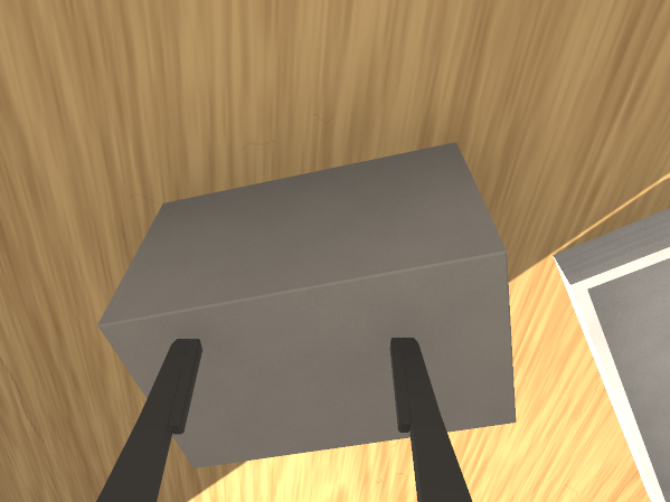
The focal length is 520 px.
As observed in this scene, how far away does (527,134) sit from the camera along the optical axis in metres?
0.15

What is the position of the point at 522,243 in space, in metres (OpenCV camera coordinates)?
(0.061, -0.003, 0.168)

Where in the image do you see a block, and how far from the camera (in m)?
(322, 305), 0.112 m

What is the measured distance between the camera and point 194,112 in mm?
143

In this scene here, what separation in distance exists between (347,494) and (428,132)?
0.19 meters

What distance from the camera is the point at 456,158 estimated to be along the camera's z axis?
0.458 feet

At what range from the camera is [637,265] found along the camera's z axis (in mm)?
154

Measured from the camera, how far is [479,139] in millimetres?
148

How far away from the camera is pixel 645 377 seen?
20.1cm

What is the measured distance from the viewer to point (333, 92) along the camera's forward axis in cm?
14.0

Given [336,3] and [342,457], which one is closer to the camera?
[336,3]

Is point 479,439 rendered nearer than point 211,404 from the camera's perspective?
No

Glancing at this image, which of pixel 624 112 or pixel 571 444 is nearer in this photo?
pixel 624 112

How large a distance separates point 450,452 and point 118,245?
12.4 cm

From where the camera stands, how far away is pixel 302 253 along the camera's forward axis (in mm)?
120

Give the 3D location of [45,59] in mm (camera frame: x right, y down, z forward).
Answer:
(-75, -49, 135)

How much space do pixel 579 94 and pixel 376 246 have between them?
7.5cm

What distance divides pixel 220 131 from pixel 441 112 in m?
0.06
